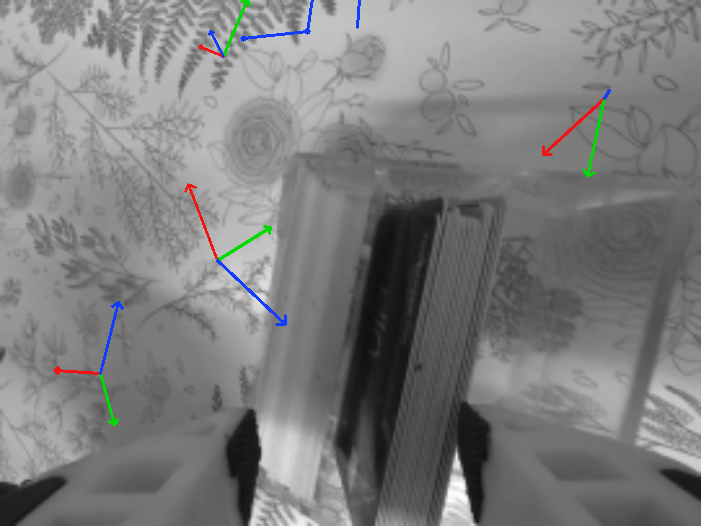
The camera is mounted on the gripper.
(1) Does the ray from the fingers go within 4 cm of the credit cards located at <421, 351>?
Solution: Yes
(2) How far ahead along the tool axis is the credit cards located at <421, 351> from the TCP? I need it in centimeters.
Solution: 1.2 cm
